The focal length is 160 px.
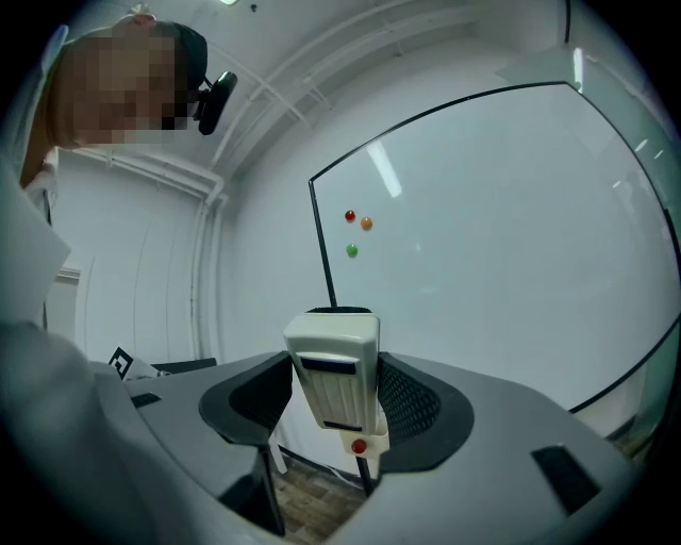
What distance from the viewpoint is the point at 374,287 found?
15.10 inches

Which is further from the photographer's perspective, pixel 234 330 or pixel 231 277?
pixel 231 277

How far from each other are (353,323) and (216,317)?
5.881ft

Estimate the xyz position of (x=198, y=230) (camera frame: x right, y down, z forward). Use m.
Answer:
(-1.529, -0.475, 1.403)

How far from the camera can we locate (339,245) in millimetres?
457

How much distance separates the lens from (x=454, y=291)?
11.14 inches

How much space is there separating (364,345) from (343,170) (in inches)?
22.22

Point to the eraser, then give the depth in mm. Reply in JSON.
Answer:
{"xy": [334, 373], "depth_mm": 79}

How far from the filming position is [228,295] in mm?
1519

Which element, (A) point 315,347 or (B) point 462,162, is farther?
(B) point 462,162

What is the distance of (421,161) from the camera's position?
13.55 inches

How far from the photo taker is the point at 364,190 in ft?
1.421

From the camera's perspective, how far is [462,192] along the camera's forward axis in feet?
0.940

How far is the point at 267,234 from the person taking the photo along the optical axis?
132.1cm

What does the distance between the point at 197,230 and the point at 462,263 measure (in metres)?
2.159

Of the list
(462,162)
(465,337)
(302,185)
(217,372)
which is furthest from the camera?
(302,185)

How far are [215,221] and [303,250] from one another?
1.427m

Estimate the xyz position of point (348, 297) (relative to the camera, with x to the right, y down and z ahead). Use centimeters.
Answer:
(2.8, 6.3, 42.0)
